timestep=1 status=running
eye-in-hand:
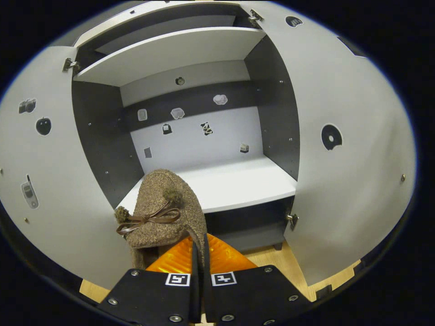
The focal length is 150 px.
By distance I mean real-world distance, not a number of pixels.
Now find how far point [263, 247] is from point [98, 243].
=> ~578 millimeters
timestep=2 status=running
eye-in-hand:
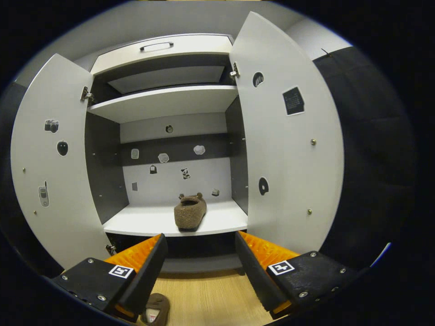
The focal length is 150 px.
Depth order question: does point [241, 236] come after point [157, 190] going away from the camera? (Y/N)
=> N.
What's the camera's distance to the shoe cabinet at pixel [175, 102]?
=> Roughly 460 millimeters.
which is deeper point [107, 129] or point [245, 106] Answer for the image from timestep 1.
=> The farther one is point [245, 106].
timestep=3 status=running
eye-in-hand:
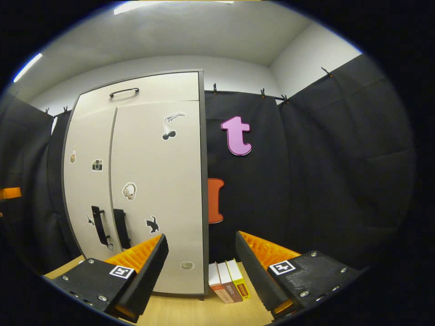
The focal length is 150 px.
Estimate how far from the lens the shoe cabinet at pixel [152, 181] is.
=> 331 millimeters or so.
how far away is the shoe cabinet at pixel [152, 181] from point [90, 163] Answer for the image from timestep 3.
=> Roughly 212 millimeters.
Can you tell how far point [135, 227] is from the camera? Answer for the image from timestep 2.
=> Maybe 375 millimeters.
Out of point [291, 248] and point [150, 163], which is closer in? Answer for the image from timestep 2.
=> Going with point [291, 248].
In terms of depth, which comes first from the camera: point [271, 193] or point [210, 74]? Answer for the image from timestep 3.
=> Point [271, 193] is closer to the camera.
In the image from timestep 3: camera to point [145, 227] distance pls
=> About 307 millimeters.
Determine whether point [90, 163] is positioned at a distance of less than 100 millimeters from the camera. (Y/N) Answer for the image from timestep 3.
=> N.
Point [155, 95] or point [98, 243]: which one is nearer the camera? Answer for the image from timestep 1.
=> It looks like point [98, 243] is nearer.
